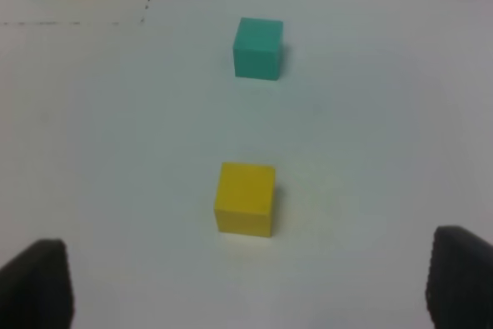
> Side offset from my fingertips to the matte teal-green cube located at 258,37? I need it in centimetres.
Right by 2.4 cm.
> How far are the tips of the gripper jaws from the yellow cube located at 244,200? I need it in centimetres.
20.0 cm.
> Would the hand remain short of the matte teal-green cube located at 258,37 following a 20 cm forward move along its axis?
Yes.
